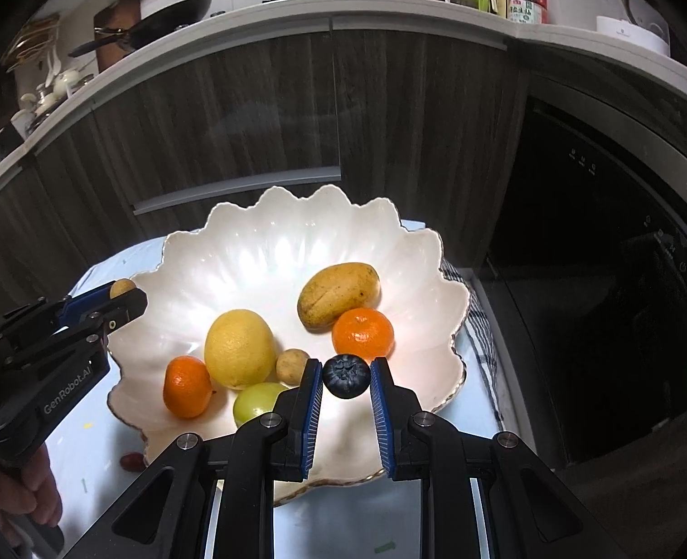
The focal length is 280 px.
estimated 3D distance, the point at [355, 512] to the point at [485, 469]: 0.133 m.
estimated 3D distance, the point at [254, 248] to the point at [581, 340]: 0.545 m.
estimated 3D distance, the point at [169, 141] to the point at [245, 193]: 0.237 m.
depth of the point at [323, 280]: 0.231 m.
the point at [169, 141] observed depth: 0.493 m.
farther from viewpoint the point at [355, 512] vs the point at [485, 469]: The point at [355, 512].
